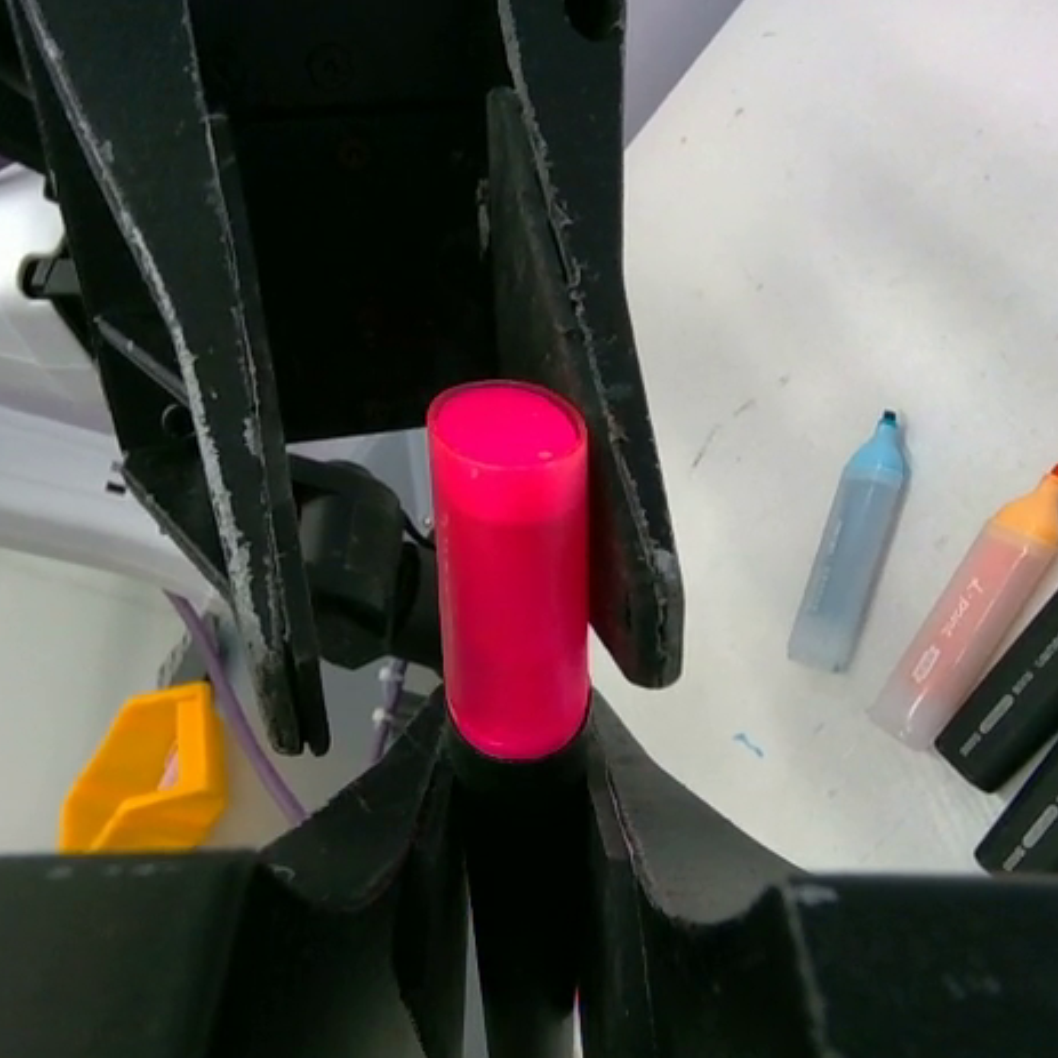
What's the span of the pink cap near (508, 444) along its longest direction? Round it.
4 centimetres
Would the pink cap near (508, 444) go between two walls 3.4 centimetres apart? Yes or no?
yes
